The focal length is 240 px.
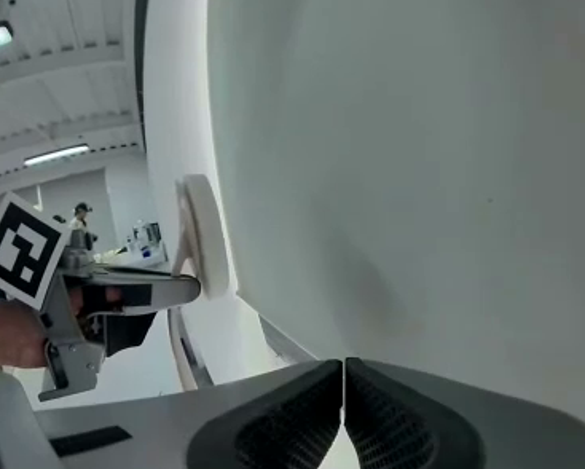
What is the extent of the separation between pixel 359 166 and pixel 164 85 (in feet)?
2.316

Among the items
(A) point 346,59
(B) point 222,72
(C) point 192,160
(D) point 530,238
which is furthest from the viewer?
(C) point 192,160

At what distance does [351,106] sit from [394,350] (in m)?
0.249

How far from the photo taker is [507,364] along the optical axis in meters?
0.115

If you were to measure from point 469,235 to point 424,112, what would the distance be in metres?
0.096

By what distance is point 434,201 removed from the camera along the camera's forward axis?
15.7 centimetres

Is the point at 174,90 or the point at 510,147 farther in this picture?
the point at 174,90

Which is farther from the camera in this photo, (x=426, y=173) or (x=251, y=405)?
(x=426, y=173)

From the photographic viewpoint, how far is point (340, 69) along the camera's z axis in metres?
0.215

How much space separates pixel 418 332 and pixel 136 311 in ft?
0.831

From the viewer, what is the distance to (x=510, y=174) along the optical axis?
0.346 feet

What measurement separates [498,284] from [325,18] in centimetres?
30.8

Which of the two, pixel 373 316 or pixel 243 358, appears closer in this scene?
pixel 373 316

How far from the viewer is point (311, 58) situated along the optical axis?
249 mm

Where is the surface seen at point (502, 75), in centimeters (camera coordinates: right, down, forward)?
(12.1, -9.9, 9.5)

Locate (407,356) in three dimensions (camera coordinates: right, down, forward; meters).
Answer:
(0.108, 0.121, 0.202)

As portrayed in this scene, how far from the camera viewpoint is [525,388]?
103mm

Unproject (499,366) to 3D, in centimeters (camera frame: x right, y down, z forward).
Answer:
(14.6, 9.8, 12.1)

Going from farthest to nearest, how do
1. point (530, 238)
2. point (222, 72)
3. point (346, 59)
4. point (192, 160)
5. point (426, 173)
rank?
1. point (192, 160)
2. point (222, 72)
3. point (346, 59)
4. point (426, 173)
5. point (530, 238)

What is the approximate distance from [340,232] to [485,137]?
0.172m

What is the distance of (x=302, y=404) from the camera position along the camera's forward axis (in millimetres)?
75

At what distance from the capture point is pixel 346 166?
0.772 ft

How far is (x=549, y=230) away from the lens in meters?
0.090
